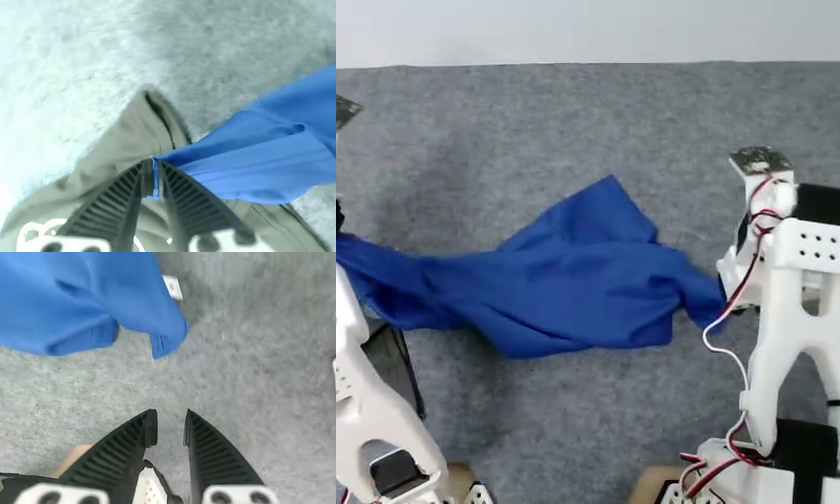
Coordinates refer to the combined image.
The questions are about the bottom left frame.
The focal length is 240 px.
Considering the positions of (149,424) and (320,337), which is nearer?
(149,424)

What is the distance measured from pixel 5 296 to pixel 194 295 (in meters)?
0.15

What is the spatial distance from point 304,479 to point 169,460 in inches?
6.16

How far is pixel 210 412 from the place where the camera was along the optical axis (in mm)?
234

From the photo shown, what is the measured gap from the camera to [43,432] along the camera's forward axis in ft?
0.82

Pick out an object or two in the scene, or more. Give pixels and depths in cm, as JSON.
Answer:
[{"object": "grey table", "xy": [262, 357], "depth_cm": 20.7}]

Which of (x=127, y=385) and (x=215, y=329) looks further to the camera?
(x=127, y=385)

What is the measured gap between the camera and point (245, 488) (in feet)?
0.25

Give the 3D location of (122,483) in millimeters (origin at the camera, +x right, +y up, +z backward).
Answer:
(-18, -37, -83)

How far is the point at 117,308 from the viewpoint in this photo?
14.3 centimetres

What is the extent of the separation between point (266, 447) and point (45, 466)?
24.7 centimetres

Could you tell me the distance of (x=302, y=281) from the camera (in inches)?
7.05

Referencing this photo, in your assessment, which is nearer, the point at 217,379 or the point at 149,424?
the point at 149,424

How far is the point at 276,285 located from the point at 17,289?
0.20 meters

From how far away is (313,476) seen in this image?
0.882 ft

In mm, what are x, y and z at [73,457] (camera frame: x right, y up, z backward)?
(-112, -90, -267)

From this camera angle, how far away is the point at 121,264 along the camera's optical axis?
0.449 feet

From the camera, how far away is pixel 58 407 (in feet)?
0.78
